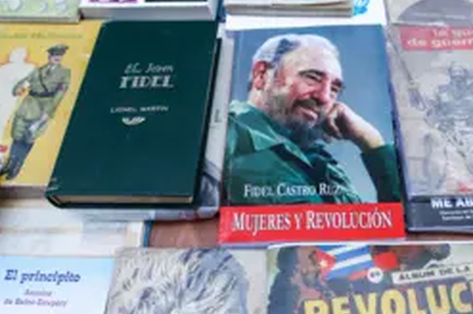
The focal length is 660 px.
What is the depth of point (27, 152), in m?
0.580
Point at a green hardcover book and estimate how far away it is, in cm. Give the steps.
Location: (138, 117)
Endpoints: (98, 203), (184, 22)
Span in pixels = √((184 - 98)² + (203 - 22)²) = 200 px
Physical span ≈ 17.5 cm
Distance = focal length × physical span / span in pixels = 660 × 17.5 / 200 = 57.8 cm
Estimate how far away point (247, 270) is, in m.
0.523
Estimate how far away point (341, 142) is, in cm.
57.4
